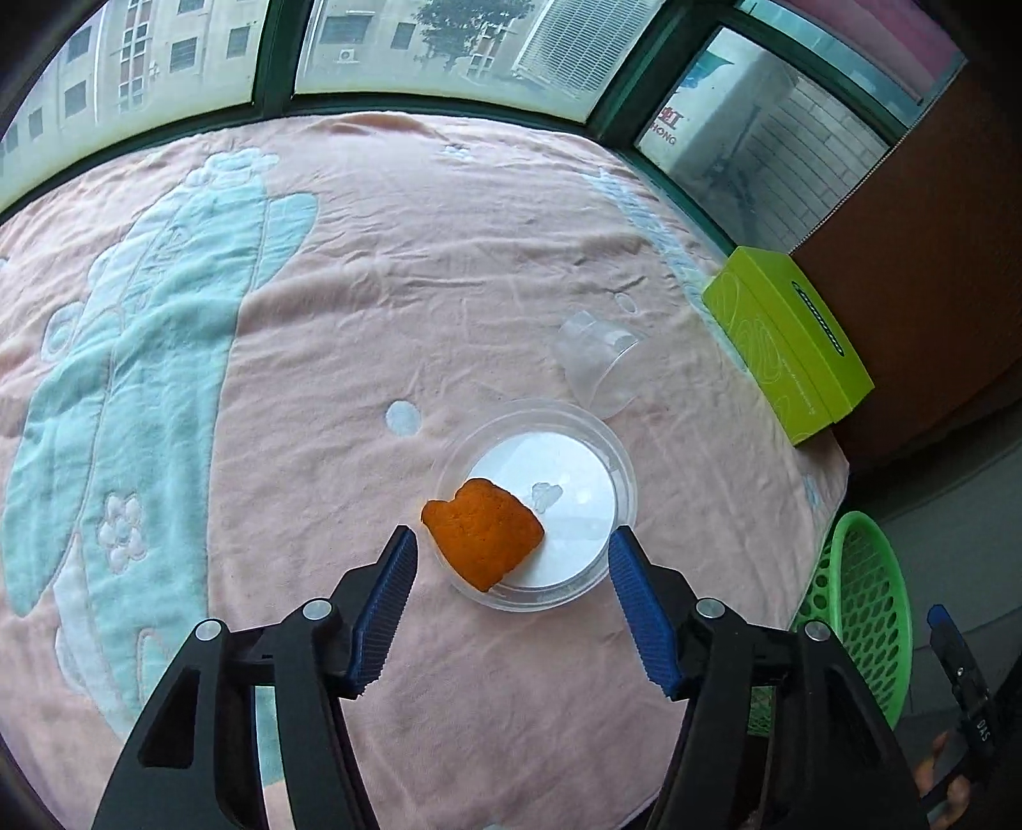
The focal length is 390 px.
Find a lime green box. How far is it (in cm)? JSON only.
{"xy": [793, 345], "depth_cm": 31.4}
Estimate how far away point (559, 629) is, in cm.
17.7
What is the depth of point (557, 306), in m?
0.288
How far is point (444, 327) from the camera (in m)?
0.239
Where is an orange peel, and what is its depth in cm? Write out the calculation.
Location: (484, 534)
Edges: (454, 495), (515, 567)
Size in the image = √((515 − 454)² + (567 − 495)²) = 94 px
Physical size ≈ 3.9 cm
Distance from the camera = focal length × physical size ÷ size in the image = 390 × 3.9 ÷ 94 = 16.2 cm
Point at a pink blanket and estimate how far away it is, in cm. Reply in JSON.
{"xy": [384, 288], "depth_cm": 23.2}
